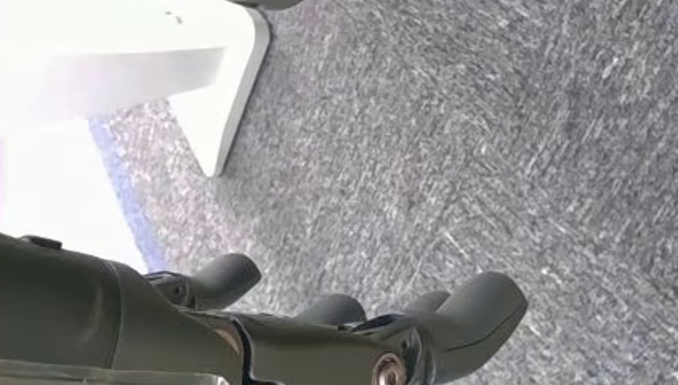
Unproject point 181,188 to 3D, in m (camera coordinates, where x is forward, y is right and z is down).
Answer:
(1.062, -0.242, -0.008)

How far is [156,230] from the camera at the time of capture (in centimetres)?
114.0

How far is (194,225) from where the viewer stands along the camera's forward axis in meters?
1.03

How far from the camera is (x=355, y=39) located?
0.72m

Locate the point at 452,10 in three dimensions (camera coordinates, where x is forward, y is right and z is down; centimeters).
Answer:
(61.3, 10.3, -16.5)

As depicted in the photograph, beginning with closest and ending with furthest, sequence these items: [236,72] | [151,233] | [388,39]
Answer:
[388,39], [236,72], [151,233]

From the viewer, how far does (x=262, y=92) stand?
34.26 inches

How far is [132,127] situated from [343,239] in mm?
596

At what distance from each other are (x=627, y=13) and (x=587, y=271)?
193 millimetres

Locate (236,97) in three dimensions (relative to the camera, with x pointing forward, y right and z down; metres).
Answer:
(0.892, -0.134, -0.125)

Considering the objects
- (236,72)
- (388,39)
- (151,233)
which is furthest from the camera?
(151,233)

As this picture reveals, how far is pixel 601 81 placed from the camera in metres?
0.51

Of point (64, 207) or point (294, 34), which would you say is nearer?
point (294, 34)

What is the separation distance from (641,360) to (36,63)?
2.193 ft

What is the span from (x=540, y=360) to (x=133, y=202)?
0.83 metres

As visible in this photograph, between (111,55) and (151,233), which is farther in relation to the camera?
(151,233)

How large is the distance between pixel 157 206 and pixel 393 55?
591 mm

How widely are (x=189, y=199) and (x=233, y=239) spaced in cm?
13.2

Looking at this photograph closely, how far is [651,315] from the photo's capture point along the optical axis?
1.616 feet

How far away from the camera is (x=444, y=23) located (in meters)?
0.62

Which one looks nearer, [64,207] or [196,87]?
[196,87]

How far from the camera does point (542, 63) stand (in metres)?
0.55

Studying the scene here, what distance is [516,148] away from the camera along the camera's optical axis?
0.57 m
